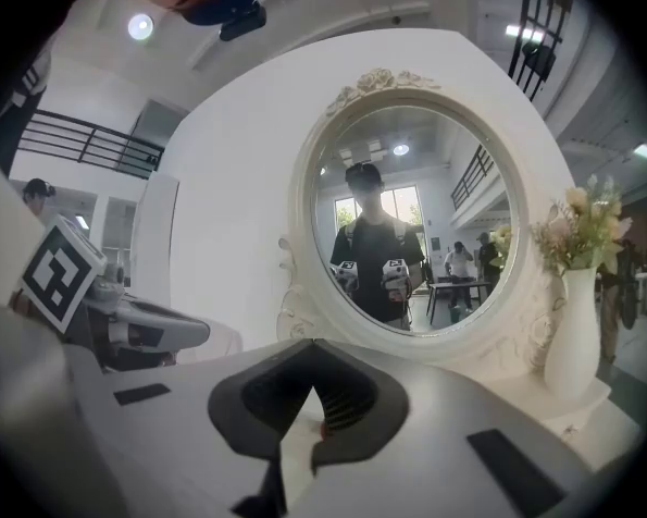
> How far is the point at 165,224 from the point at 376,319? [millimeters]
1490 millimeters
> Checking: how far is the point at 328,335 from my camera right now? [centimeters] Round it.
34 centimeters
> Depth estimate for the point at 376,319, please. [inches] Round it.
12 inches
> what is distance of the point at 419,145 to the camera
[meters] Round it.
0.30 meters
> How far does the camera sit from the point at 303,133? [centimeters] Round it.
42 centimeters
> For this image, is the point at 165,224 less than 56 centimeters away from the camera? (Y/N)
N
